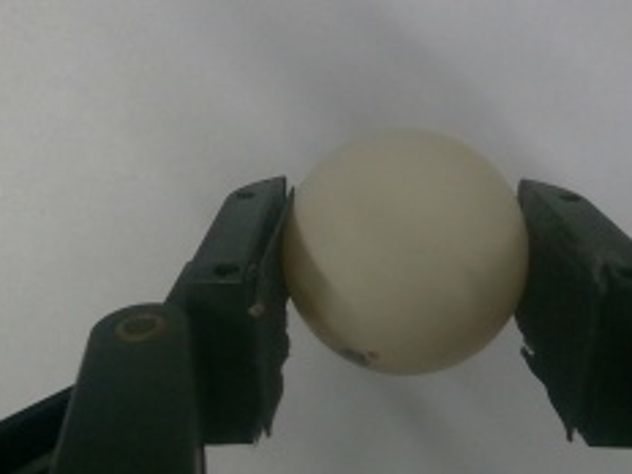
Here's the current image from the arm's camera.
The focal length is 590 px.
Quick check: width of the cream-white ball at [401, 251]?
3.7 centimeters
